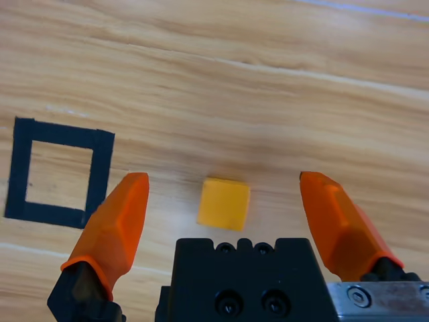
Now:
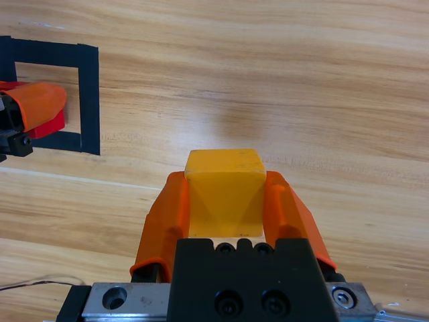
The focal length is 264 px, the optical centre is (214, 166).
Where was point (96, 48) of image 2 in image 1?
[113, 134]
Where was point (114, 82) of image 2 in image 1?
[125, 165]
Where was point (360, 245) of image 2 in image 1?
out of view
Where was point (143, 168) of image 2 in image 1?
[143, 247]
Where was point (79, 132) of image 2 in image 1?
[83, 209]
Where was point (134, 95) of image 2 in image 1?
hidden
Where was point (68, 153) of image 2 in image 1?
[66, 230]
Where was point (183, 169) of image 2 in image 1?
hidden
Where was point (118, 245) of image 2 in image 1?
out of view
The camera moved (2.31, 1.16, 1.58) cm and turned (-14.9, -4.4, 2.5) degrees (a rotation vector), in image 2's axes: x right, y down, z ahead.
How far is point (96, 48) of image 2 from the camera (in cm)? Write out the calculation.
In image 1: (113, 134)
Lens distortion: small
Without the rotation = (113, 134) rotated by (14.9, 4.4, -2.5) degrees = (127, 67)
Shift in x = 127 - 96 = 31 px
Pixels from centre = 127 - 214 = -87 px
Depth = (focal length * move right - pixels from centre * move ahead) / shift = (264 * 2.31 - (-87) * 1.58) / 31 = (609.84 - (-137.46)) / 31 = 747.3 / 31 = 24.1 cm
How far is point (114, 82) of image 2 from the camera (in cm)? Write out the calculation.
In image 1: (125, 165)
Lens distortion: small
Without the rotation = (125, 165) rotated by (14.9, 4.4, -2.5) degrees = (143, 99)
Shift in x = 143 - 114 = 29 px
Pixels from centre = 143 - 214 = -71 px
Depth = (focal length * move right - pixels from centre * move ahead) / shift = (264 * 2.31 - (-71) * 1.58) / 29 = (609.84 - (-112.18)) / 29 = 722.02 / 29 = 24.9 cm
